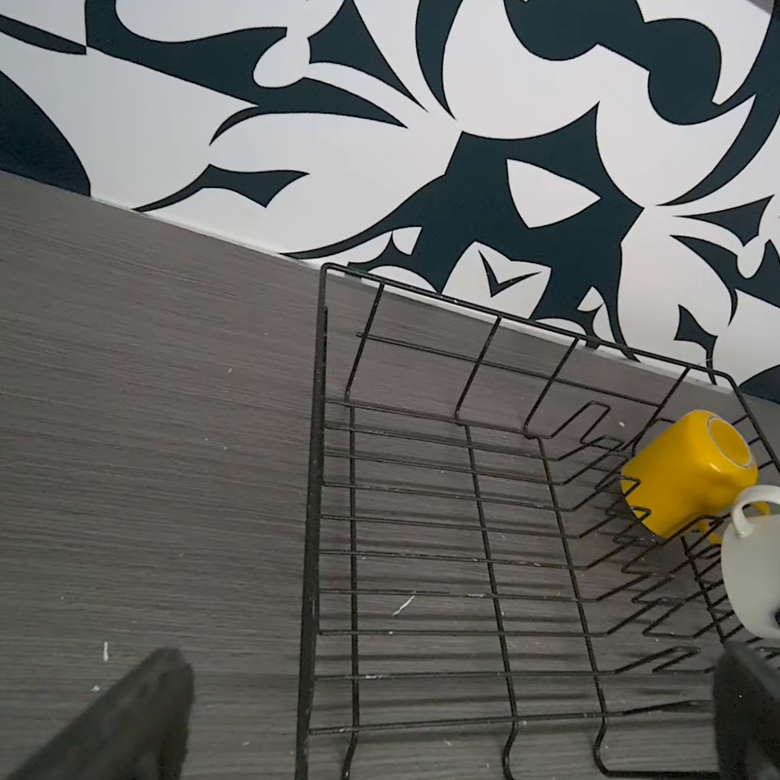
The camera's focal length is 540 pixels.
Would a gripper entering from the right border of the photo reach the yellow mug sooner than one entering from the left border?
yes
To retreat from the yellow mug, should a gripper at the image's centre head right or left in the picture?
left
